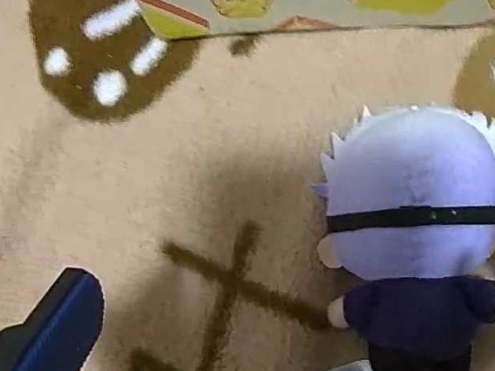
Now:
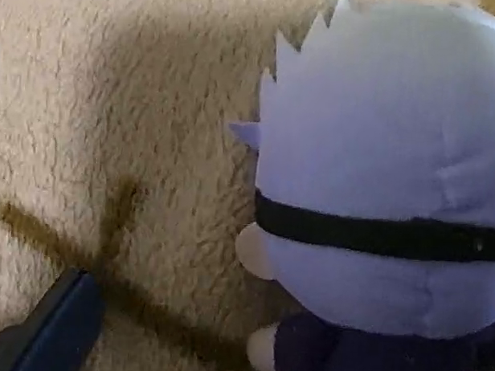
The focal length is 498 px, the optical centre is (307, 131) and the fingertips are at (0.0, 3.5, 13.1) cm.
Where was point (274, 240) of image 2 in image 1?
[336, 238]
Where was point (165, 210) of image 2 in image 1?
[273, 237]
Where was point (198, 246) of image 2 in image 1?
[295, 255]
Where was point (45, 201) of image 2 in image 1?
[195, 240]
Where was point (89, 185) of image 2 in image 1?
[225, 228]
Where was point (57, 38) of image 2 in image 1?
[192, 142]
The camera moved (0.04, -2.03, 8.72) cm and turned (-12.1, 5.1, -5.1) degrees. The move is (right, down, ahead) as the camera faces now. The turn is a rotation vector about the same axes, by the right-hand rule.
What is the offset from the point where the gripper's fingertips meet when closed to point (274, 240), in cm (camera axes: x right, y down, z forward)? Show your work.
Match in image 1: (336, 238)
Lens distortion: small
With the camera's turn undone = (336, 238) rotated by (12.1, -5.1, 5.1) degrees = (287, 131)
Shift in y = 131 - 240 = -109 px
Pixels from centre = 131 - 131 = 0 px
Depth = (focal length * move down - pixels from centre * move ahead) / shift = (498 * (-2.03) - 0 * 8.72) / (-109) = (-1010.94 - 0) / (-109) = -1010.94 / (-109) = 9.3 cm
Right of the camera = (x - centre x) * depth / focal length = (274 - 307) * 9.3 / 498 = -0.6 cm
Down from the camera = (y - centre y) * depth / focal length = (240 - 131) * 9.3 / 498 = 2.0 cm
From the fingertips = (right, down, depth) - fingertips = (-0.6, 2.0, 9.3) - (0.0, 3.5, 13.1) = (-0.6, -1.5, -3.8) cm
Between the fingers? no
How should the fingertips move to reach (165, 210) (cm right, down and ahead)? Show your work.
Match in image 1: (273, 237)
Lens distortion: small
With the camera's turn undone = (273, 237) rotated by (12.1, -5.1, 5.1) degrees = (225, 126)
Shift in y = 126 - 210 = -84 px
Pixels from centre = 126 - 131 = -5 px
Depth = (focal length * move down - pixels from centre * move ahead) / shift = (498 * (-2.03) - (-5) * 8.72) / (-84) = (-1010.94 - (-43.6)) / (-84) = -967.34 / (-84) = 11.5 cm
Right of the camera = (x - centre x) * depth / focal length = (165 - 307) * 11.5 / 498 = -3.3 cm
Down from the camera = (y - centre y) * depth / focal length = (210 - 131) * 11.5 / 498 = 1.8 cm
From the fingertips = (right, down, depth) - fingertips = (-3.3, 1.8, 11.5) - (0.0, 3.5, 13.1) = (-3.3, -1.7, -1.6) cm
Between the fingers? no
